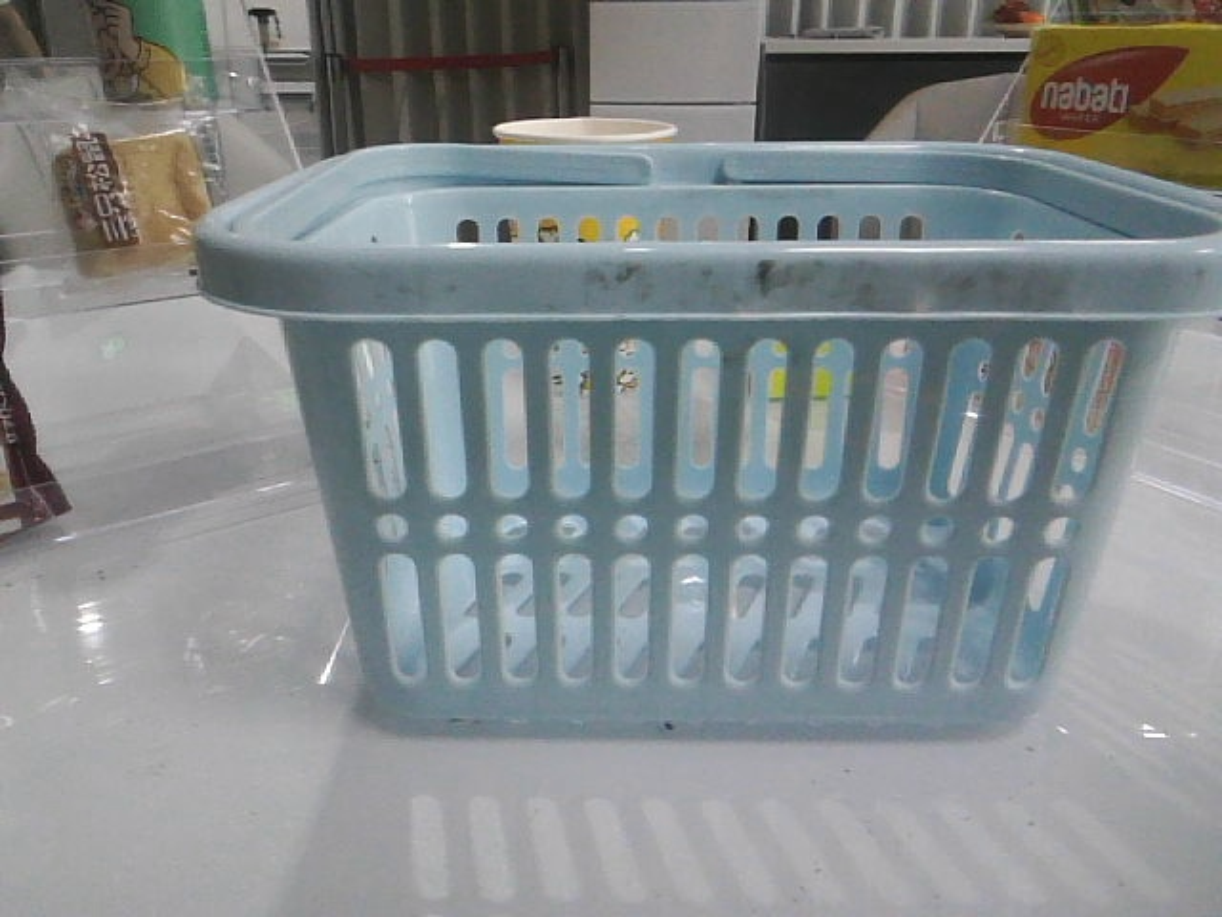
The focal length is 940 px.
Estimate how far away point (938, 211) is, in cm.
44.0
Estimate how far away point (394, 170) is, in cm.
43.2
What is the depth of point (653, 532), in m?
0.297
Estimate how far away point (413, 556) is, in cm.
30.2
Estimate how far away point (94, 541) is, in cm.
47.2
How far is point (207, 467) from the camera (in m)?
0.550
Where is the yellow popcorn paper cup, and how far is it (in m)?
(581, 130), 0.680 m
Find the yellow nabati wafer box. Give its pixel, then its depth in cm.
(1140, 98), 58.9 cm
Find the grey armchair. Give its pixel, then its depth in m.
(963, 106), 1.636 m
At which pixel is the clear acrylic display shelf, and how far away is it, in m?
(132, 392), 0.668 m
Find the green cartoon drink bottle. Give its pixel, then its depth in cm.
(157, 52), 56.2 cm
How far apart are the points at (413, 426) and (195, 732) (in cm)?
15.6
